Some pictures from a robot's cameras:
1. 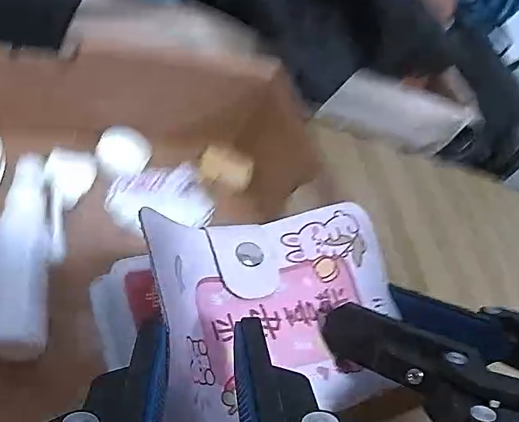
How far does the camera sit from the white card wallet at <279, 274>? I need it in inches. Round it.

6 inches from the camera.

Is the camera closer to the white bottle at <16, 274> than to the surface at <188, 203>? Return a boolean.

true

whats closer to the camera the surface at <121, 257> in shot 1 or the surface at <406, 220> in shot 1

The surface at <121, 257> in shot 1, it seems.

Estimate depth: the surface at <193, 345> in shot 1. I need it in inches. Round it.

5 inches or so.

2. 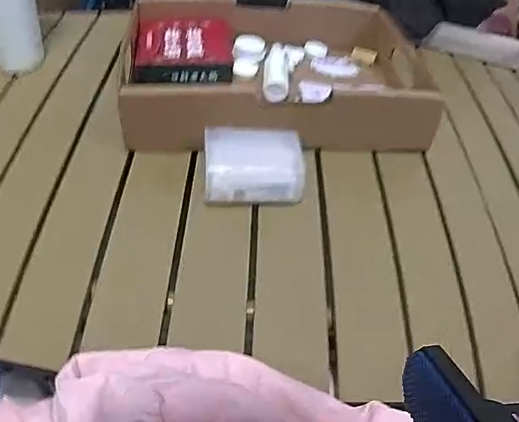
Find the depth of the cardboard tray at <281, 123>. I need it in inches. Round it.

It's about 17 inches away.

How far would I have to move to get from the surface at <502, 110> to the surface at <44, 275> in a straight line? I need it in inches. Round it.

Roughly 23 inches in a straight line.

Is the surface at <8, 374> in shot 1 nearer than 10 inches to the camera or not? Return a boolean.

true

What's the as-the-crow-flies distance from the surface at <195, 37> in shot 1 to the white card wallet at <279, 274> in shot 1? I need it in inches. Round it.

That's roughly 11 inches.

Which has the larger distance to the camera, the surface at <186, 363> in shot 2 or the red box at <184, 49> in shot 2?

The red box at <184, 49> in shot 2 is deeper.

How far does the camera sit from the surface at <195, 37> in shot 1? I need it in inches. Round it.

14 inches or so.

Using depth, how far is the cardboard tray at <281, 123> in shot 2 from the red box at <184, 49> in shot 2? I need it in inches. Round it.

Close to 6 inches.

